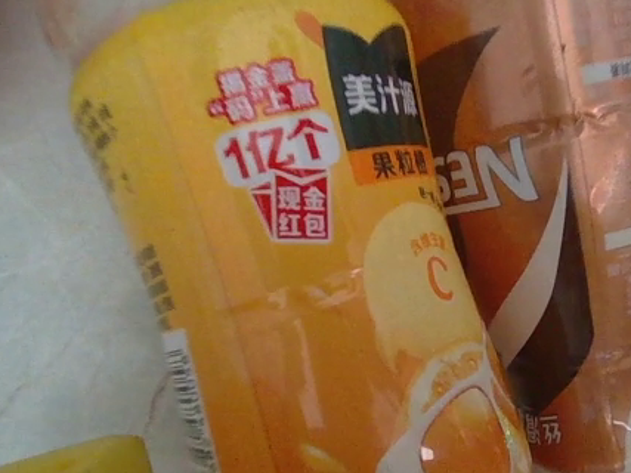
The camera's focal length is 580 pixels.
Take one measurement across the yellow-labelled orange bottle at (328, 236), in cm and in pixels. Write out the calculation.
Actual span ≈ 4.9 cm
Endpoints: (147, 289), (438, 205)
Span in the image = sqrt((438 - 147)^2 + (289 - 205)^2) = 303 px
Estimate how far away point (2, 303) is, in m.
0.122
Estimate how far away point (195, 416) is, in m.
0.089
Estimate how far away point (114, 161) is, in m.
0.087
